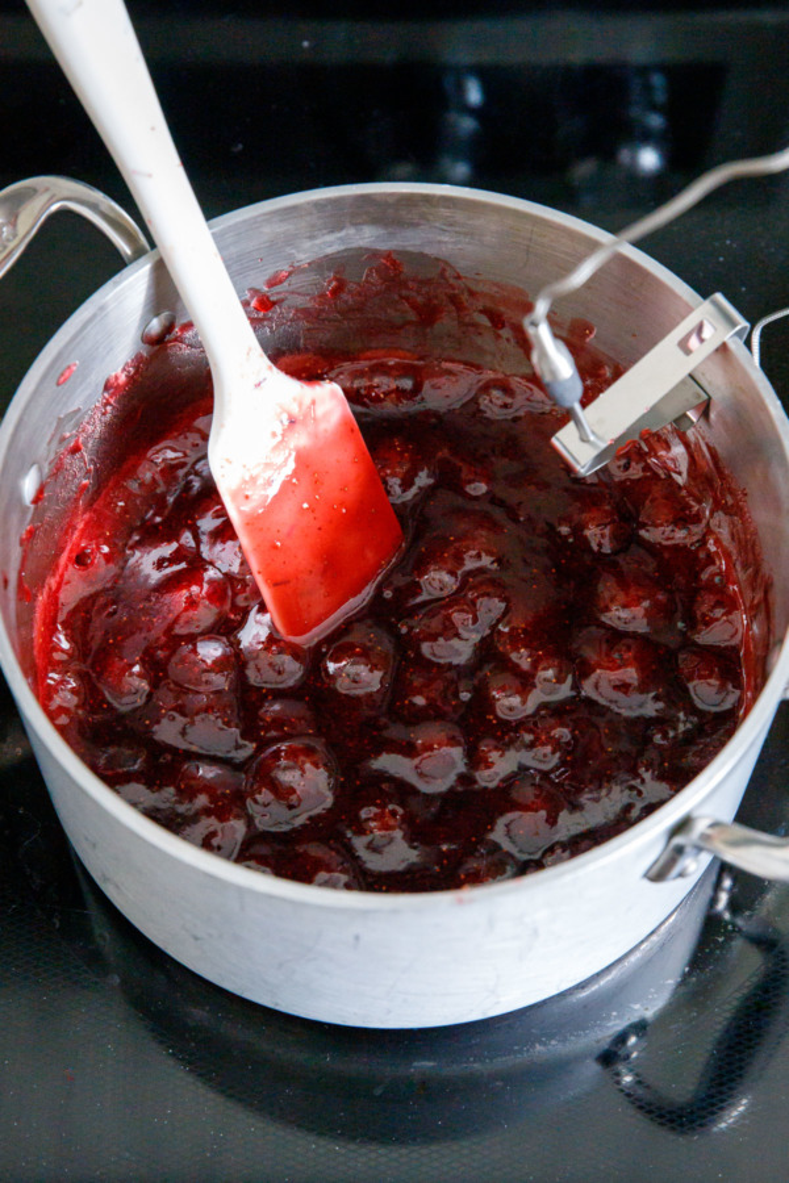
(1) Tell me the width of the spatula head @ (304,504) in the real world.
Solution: 4.5 centimeters.
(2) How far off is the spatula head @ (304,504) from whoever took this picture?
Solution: 57.3 centimeters.
